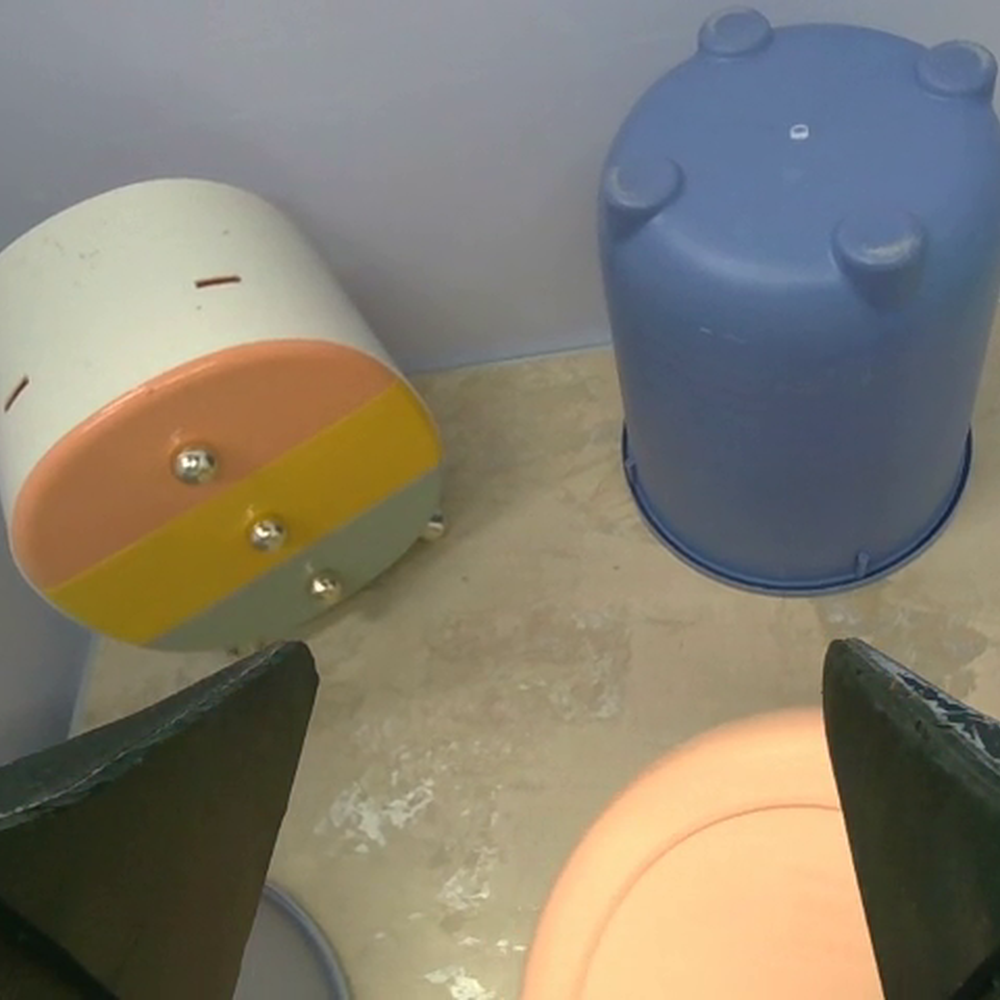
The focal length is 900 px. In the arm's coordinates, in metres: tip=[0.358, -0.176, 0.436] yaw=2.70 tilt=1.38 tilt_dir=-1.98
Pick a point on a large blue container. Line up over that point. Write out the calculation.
Large blue container: pixel (809, 176)
Where the gripper would land: (714, 926)
Gap right in the picture ≈ 0.073 m
Gap up in the picture ≈ 0.276 m
Picture right, in the arm's axes = (cos(yaw), sin(yaw)) = (cos(2.70), sin(2.70)) = (-0.904, 0.427)
Picture up, in the arm's axes = (-sin(yaw), cos(yaw)) = (-0.427, -0.904)
Move = gap right × picture right + gap up × picture up = 0.073 × (-0.904, 0.427) + 0.276 × (-0.427, -0.904) = (-0.184, -0.218) m
Goal = tip + move = (0.358, -0.176) + (-0.184, -0.218) = (0.174, -0.394) m
Length of the move = √((-0.184)² + (-0.218)²) = 0.285 m
Already lined up (within 0.02 m)? 0.285 ≥ 0.02, so no
